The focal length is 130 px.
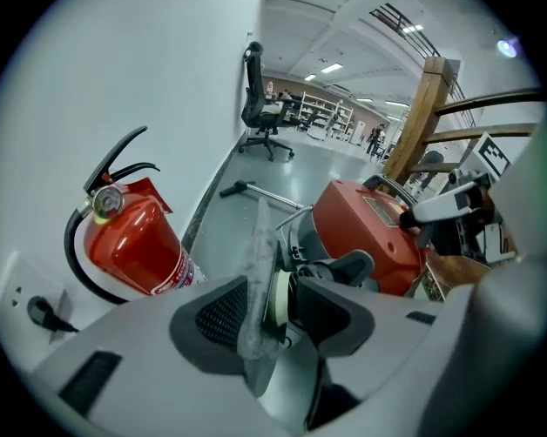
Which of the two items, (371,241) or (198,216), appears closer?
(371,241)

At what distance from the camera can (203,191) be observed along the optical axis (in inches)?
24.77

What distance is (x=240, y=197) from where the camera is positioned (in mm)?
814

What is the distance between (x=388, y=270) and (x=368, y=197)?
12.0cm

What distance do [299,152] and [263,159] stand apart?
2.430 ft

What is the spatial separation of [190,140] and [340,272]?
2.002ft

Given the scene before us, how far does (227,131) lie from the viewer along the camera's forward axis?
931 mm

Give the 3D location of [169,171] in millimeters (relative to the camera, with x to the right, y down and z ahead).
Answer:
(-323, -147, 327)

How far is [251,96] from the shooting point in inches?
39.08

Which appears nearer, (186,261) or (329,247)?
(329,247)

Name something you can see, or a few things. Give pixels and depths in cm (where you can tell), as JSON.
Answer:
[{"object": "wooden railing", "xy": [420, 108]}, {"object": "red vacuum cleaner", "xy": [368, 234], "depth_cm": 12.0}, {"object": "dark inlet fitting", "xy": [337, 269], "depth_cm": 12.4}, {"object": "red fire extinguisher", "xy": [132, 243]}, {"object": "cream ring", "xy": [277, 299]}]

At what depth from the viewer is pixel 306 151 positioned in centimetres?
194.5

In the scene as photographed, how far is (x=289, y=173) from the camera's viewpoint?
3.989ft

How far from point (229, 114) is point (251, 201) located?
786mm

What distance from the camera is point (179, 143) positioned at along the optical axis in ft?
1.144

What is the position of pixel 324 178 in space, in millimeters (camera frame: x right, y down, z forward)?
(546, -432, 1311)

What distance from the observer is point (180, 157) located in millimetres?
378

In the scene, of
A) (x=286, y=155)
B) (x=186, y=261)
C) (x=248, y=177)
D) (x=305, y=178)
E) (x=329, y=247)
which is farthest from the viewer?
(x=286, y=155)
